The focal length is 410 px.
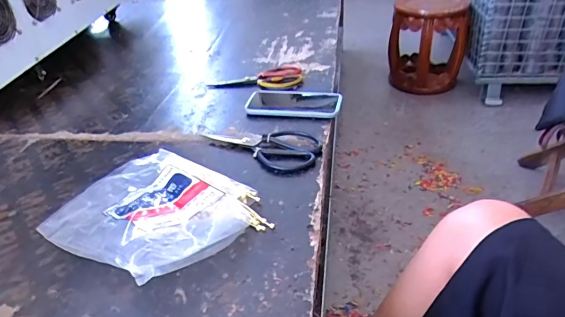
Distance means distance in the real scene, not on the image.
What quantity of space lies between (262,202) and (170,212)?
11.8cm

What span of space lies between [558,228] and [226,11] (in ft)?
4.279

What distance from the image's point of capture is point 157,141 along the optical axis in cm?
68.5

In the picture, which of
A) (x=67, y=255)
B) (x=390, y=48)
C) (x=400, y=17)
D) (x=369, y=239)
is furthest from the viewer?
(x=390, y=48)

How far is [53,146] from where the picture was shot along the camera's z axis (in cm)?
69.6

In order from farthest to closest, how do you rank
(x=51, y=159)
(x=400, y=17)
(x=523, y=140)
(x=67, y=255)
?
(x=400, y=17) > (x=523, y=140) > (x=51, y=159) > (x=67, y=255)

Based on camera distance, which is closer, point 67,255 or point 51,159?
point 67,255

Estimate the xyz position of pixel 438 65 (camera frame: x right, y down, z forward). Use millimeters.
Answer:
(723, -433, 1897)

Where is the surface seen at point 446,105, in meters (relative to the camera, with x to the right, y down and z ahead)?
(0.700, -0.226, 1.746)

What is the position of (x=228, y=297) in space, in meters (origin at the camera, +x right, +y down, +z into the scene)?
(-0.056, 0.145, 0.427)

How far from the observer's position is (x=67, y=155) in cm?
67.1

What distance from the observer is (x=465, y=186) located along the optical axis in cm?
134.2

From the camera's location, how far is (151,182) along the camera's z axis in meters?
0.586

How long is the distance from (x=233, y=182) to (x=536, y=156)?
1.231 metres

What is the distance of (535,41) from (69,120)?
1638 millimetres

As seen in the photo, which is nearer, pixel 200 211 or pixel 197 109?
pixel 200 211

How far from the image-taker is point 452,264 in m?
0.505

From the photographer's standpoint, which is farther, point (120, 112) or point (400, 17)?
point (400, 17)

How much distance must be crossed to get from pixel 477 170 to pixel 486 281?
1.046 metres

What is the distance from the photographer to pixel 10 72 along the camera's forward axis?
2.707 ft

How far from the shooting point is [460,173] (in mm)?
1390

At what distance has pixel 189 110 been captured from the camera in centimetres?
77.0

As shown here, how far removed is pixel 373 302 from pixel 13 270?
2.680 feet
